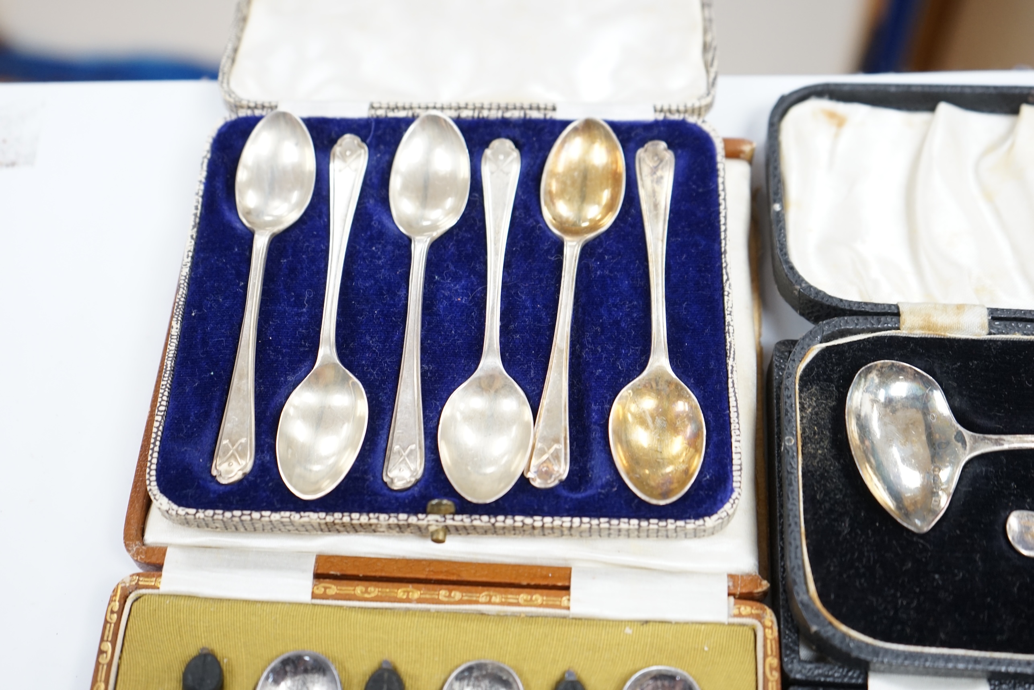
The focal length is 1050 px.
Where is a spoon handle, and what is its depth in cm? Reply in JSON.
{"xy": [243, 383], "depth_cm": 27.8}
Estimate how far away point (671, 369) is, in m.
0.276
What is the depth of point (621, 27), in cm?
33.8
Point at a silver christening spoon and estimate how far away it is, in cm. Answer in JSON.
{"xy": [420, 220], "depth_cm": 29.9}
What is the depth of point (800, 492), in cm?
25.9
